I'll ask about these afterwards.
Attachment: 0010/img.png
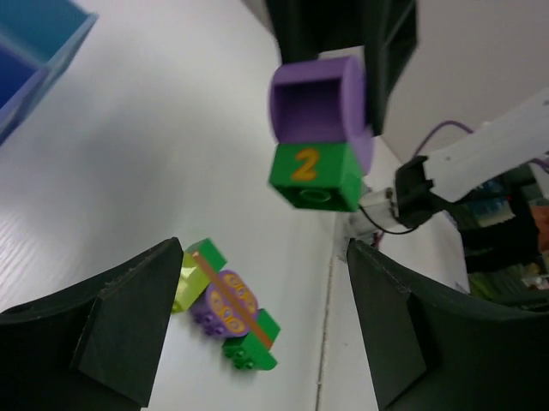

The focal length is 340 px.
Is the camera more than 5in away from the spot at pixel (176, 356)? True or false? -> True.
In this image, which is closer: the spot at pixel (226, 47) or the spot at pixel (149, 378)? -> The spot at pixel (149, 378).
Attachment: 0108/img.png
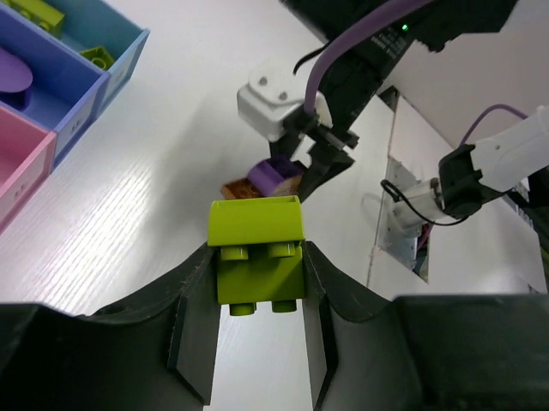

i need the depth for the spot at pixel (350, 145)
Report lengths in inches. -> 13.7in.
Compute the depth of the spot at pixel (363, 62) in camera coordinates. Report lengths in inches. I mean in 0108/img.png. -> 11.3in.
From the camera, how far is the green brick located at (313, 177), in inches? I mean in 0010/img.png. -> 5.1in.
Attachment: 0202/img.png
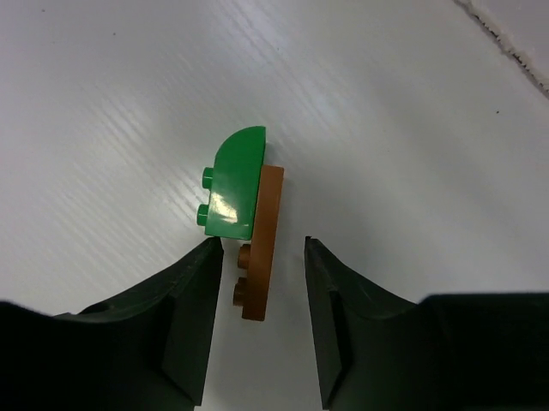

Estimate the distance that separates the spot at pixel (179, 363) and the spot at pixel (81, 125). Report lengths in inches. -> 5.2in.
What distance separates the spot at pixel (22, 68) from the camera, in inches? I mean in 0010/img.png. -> 8.7in.
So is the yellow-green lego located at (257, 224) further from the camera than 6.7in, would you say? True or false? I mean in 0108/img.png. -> False.
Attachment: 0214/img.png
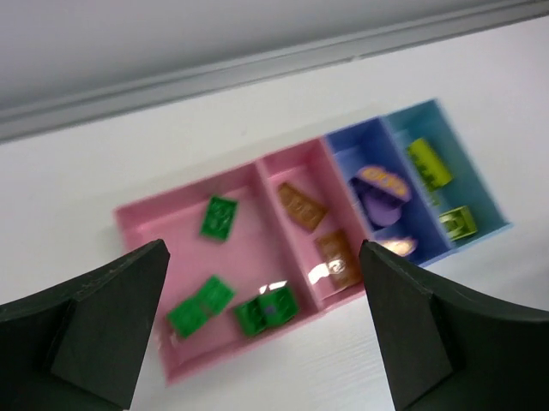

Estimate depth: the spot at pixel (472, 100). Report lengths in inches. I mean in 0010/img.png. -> 27.4in.
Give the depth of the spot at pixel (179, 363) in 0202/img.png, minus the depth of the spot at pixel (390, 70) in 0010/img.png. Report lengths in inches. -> -3.3in.
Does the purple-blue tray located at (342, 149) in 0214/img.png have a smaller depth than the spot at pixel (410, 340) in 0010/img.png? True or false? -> False.
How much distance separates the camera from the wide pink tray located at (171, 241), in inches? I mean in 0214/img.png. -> 14.9in.
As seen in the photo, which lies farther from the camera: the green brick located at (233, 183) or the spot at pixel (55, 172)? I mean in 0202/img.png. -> The spot at pixel (55, 172).
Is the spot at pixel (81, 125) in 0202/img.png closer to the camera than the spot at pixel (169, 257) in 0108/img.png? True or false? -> True.
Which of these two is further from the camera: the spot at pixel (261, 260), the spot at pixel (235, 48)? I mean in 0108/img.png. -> The spot at pixel (235, 48).
